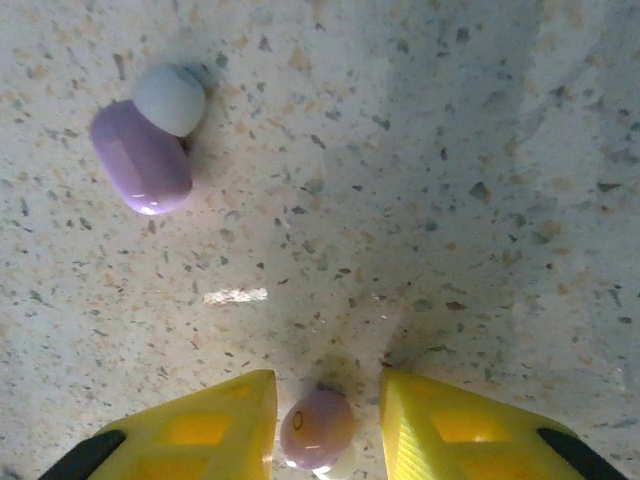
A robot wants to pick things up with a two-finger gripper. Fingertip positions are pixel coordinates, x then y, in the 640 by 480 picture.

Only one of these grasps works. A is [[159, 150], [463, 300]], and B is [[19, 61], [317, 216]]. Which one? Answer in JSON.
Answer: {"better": "B", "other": "finger_hits_object"}

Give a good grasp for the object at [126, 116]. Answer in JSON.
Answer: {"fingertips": [[77, 109], [259, 163]]}

